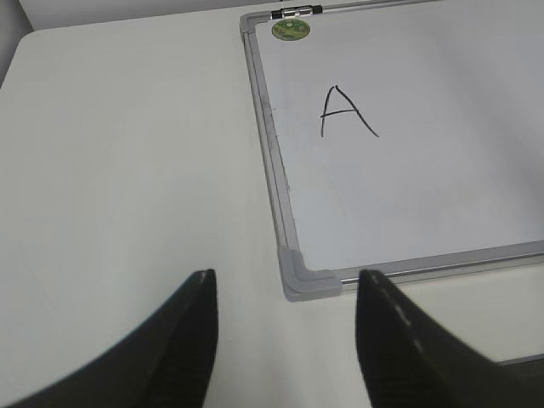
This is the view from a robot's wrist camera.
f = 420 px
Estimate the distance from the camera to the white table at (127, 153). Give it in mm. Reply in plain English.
The camera is separated from the white table at (127, 153) by 471 millimeters.
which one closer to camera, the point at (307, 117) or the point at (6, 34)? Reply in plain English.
Of the point at (307, 117) and the point at (6, 34), the lower depth value goes to the point at (307, 117).
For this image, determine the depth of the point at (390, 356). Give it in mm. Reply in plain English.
Looking through the camera, the point at (390, 356) is about 90 millimeters away.
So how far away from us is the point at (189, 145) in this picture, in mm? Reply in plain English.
The point at (189, 145) is at a depth of 474 millimeters.
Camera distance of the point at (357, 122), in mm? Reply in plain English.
The point at (357, 122) is at a depth of 475 millimeters.
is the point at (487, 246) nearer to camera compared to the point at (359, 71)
Yes.
